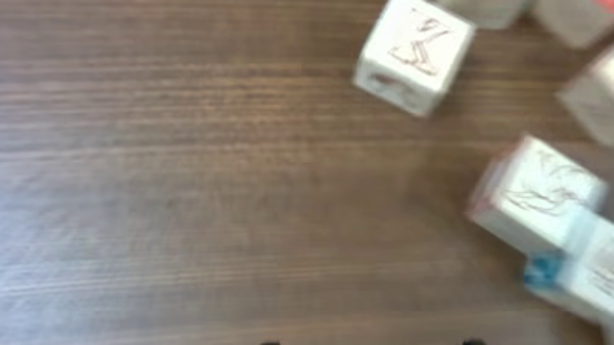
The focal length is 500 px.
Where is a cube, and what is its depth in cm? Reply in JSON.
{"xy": [418, 40], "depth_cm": 17.1}
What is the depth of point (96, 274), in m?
0.171
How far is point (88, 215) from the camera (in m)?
0.174
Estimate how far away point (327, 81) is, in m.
0.196
